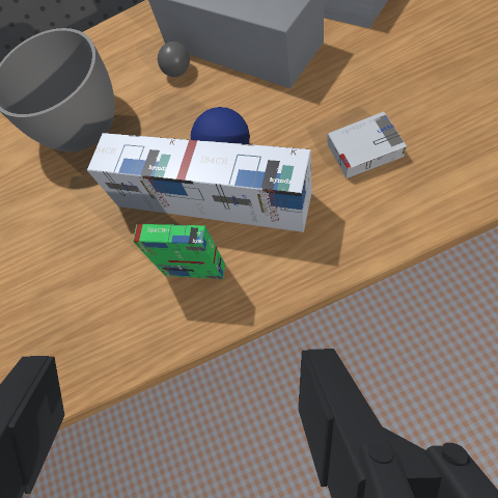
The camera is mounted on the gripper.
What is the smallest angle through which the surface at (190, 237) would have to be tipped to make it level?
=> 1 degree
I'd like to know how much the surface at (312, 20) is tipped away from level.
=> 90 degrees
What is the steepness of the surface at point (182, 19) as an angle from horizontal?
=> 90 degrees
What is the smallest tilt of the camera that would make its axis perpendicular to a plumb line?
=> 65 degrees
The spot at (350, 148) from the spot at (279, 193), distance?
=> 12.1 cm
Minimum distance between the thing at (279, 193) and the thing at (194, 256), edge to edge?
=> 4.9 cm
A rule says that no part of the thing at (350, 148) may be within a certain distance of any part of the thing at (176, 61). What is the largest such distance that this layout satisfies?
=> 21.5 cm
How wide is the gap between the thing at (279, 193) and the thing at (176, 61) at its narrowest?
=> 14.4 cm
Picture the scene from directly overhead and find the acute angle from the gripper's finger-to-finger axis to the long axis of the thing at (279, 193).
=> 17 degrees
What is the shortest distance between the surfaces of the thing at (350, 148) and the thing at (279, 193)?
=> 4.0 cm
